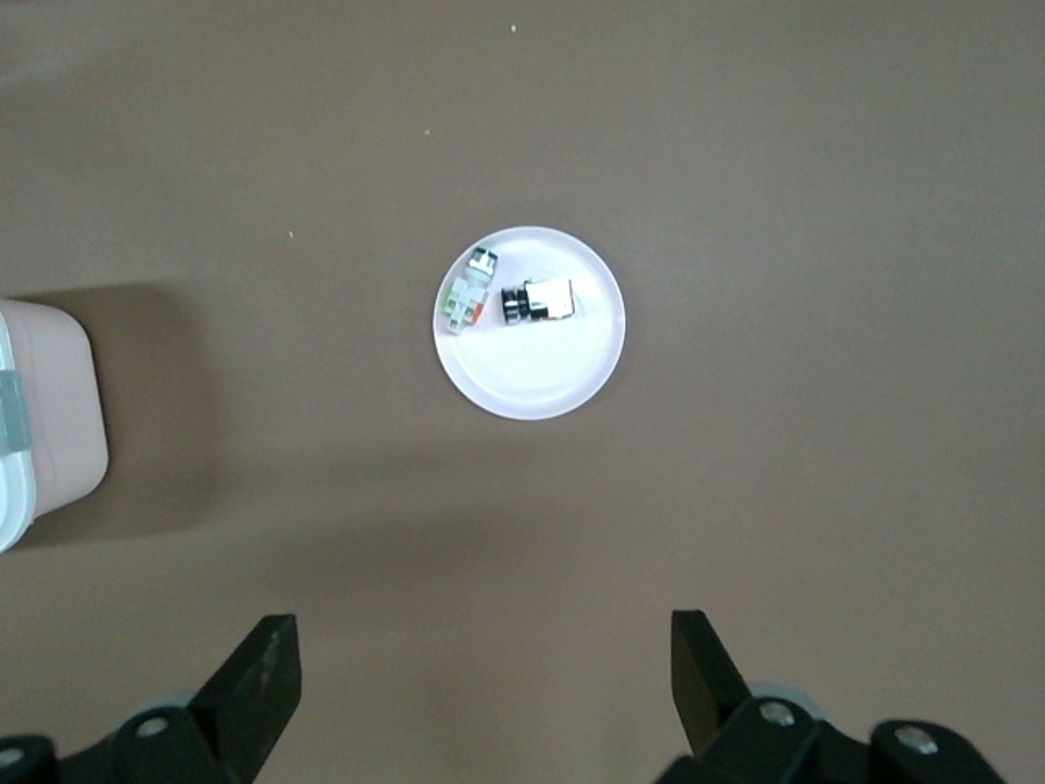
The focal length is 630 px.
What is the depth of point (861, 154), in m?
0.602
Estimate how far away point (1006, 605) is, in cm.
63.3
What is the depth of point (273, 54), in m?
0.611
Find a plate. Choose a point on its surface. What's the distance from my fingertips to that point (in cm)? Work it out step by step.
Where the fingertips would meet: at (484, 624), depth ≈ 16.4 cm
Plate: at (531, 368), depth ≈ 62.7 cm
Forward = object depth - fingertip depth = 62.7 - 16.4 = 46.3 cm
Right of the fingertips ≈ 1.6 cm
Down from the fingertips ≈ -8.6 cm
Distance = √(forward² + right² + down²) = √(46.3² + 1.6² + (-8.6)²) = 47.1 cm
